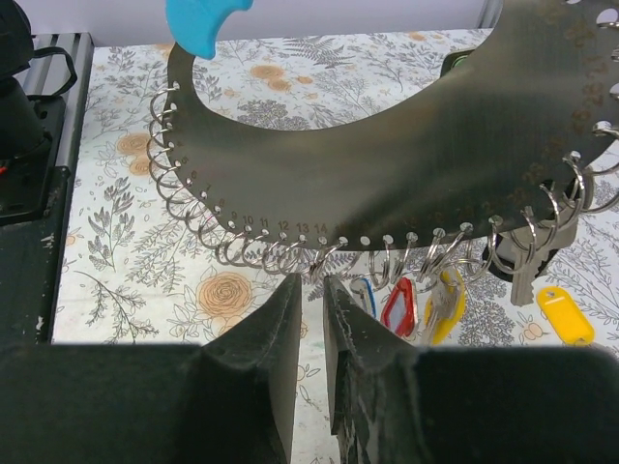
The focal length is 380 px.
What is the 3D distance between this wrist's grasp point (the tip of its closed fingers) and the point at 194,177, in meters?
0.073

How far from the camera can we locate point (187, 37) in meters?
0.141

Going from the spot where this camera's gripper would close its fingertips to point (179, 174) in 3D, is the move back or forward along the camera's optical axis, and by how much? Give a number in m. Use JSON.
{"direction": "forward", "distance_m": 0.026}

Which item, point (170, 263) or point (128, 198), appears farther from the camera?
point (128, 198)

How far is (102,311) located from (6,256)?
0.096m

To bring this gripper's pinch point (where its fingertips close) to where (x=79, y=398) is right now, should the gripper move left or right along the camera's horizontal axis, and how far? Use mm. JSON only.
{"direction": "left", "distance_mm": 19}

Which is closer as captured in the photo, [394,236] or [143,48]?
[394,236]

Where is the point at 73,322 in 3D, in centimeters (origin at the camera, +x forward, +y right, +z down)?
(25.2, -16.1, 5.8)

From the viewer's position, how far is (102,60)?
51.3cm

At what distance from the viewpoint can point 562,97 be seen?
10.3 cm

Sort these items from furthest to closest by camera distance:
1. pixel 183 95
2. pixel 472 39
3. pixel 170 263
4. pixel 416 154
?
pixel 472 39 > pixel 170 263 > pixel 183 95 > pixel 416 154

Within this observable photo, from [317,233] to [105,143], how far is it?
32.9cm

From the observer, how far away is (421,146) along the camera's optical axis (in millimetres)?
125

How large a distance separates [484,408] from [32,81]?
1.931 feet

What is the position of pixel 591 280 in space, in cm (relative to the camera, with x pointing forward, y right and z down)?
(30.8, 22.9, 3.7)

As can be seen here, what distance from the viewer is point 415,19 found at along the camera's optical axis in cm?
69.6

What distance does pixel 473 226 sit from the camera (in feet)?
0.415

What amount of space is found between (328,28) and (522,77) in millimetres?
634

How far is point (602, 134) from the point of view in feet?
0.338

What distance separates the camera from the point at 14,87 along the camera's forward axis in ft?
1.054

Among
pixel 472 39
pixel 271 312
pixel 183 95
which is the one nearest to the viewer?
pixel 271 312

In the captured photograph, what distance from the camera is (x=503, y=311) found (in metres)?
0.282

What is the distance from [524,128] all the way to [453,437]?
10.7cm

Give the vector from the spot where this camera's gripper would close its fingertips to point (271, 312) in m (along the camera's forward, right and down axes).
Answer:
(-0.048, -0.010, 0.002)

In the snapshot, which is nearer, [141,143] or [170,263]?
[170,263]

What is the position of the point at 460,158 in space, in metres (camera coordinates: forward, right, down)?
(0.121, 0.047, -0.025)

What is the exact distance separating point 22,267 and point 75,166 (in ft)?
0.425
